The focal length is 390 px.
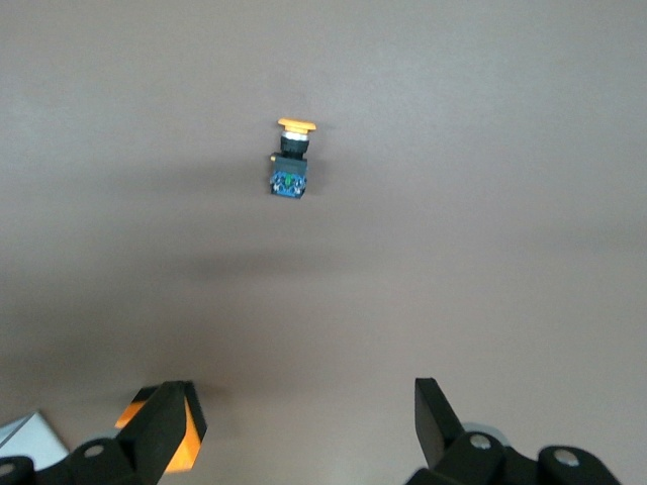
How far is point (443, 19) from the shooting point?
38.1 centimetres

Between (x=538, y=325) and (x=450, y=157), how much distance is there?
0.236m

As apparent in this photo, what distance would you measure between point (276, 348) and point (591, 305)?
1.259 feet

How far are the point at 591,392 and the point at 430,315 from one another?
0.243m

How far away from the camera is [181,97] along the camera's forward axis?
40.2 cm

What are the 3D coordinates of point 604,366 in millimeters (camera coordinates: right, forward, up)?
(350, 487, -154)

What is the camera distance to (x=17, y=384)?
0.495 metres

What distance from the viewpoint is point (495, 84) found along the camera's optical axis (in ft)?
1.303

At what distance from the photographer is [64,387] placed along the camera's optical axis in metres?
0.497

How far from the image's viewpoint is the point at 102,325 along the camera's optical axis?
18.64 inches

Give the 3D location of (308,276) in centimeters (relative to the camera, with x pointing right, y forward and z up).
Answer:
(-2.0, 45.6, -3.7)

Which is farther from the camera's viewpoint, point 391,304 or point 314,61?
point 391,304

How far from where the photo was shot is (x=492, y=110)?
15.92 inches

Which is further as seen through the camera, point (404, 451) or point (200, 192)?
point (404, 451)

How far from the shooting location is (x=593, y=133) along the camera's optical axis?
1.346ft

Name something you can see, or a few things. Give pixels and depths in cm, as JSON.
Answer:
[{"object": "button", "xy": [291, 162], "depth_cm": 40.2}]

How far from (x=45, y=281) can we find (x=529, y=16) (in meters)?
0.599

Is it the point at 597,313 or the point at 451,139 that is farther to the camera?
the point at 597,313
